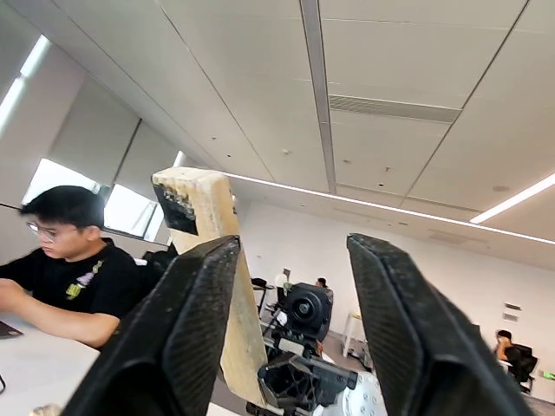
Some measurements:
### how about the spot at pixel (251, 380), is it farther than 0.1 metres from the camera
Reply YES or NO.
YES.

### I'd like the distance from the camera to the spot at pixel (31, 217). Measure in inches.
Approximately 33.9 inches.

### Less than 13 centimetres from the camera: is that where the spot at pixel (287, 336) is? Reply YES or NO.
NO.

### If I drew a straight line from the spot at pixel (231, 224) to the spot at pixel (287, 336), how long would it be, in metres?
Just about 0.129 metres.

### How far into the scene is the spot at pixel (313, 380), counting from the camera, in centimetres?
The spot at pixel (313, 380) sits about 19.9 centimetres away.

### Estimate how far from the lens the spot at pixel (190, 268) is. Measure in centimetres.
The camera is 6.8 centimetres from the spot at pixel (190, 268).

